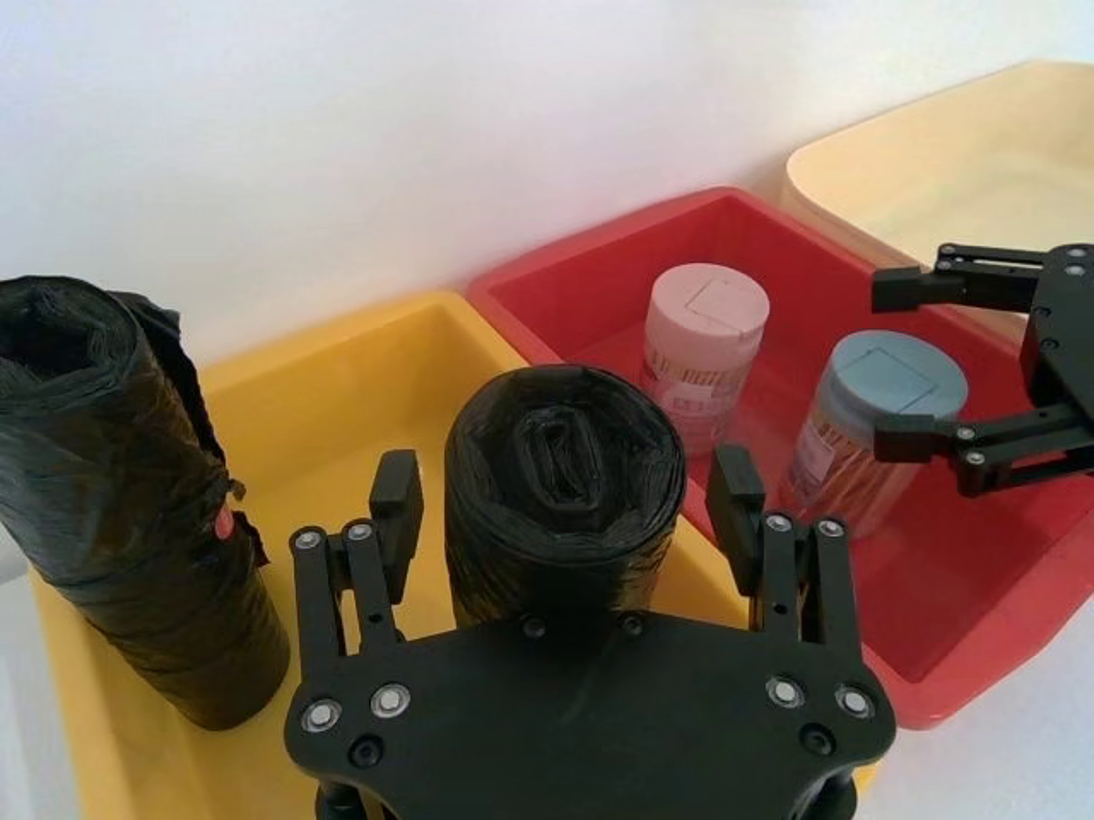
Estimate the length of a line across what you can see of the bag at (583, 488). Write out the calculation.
Actual span ≈ 5.1 cm
Endpoints: (444, 500), (684, 480)
Span in the image = √((684 - 444)² + (500 - 480)²) = 241 px
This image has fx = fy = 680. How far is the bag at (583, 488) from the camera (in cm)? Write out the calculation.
Depth = focal length × actual span / span in the image = 680 × 5.1 / 241 = 14.4 cm
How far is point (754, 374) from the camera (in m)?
0.38
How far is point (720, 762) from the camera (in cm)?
10.2
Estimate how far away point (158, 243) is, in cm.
21.9
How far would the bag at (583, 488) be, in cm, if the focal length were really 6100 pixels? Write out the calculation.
Depth = focal length × actual span / span in the image = 6100 × 5.1 / 241 = 129.1 cm
